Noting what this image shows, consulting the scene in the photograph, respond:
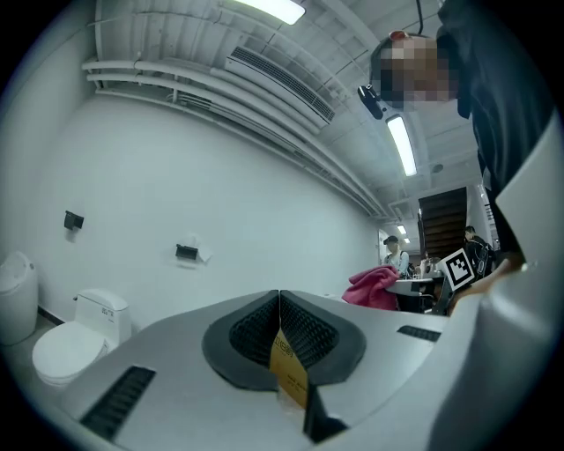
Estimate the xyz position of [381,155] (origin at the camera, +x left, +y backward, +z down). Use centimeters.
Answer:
(-153.3, -157.7, -107.1)

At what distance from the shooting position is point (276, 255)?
1.39 meters

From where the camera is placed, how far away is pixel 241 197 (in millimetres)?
1266

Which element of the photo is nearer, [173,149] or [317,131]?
[173,149]

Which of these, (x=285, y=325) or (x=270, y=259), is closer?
(x=285, y=325)

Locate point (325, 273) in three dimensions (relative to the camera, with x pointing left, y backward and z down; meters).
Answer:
(-0.664, -1.790, 0.672)

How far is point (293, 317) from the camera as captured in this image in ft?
0.28

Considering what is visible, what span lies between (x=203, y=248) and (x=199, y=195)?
0.47 metres

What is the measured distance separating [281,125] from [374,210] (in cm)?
274.0

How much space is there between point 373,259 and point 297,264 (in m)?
2.58

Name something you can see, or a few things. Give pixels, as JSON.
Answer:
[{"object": "toilet", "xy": [75, 341]}]

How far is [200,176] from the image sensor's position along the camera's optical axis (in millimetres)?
1064

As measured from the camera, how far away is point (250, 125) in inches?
50.27

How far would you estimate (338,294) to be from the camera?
1.91 metres

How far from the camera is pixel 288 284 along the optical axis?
4.655 ft

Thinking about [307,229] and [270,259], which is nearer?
[270,259]

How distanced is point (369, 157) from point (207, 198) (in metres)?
2.26

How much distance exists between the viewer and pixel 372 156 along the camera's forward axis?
1647mm
